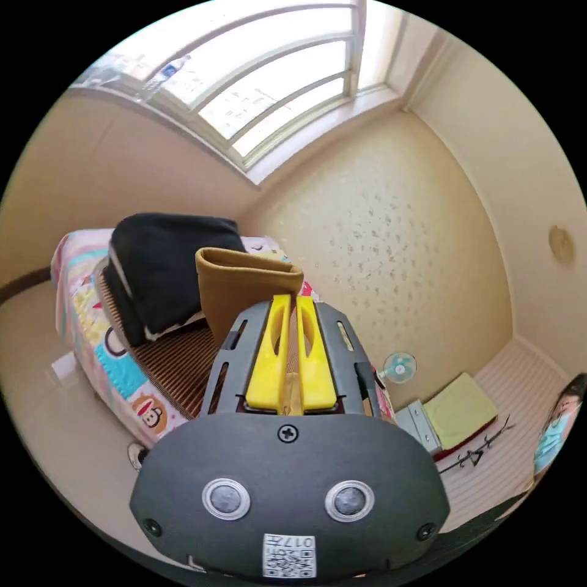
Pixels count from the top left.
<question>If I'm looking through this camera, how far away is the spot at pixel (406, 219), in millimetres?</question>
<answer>1620</answer>
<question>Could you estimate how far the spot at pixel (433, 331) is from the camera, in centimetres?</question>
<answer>203.1</answer>
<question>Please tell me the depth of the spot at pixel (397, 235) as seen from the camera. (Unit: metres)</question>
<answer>1.708</answer>
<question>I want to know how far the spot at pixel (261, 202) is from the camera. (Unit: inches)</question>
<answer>70.3</answer>
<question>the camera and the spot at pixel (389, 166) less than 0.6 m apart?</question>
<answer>No</answer>
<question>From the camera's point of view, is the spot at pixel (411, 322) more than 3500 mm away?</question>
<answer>No</answer>
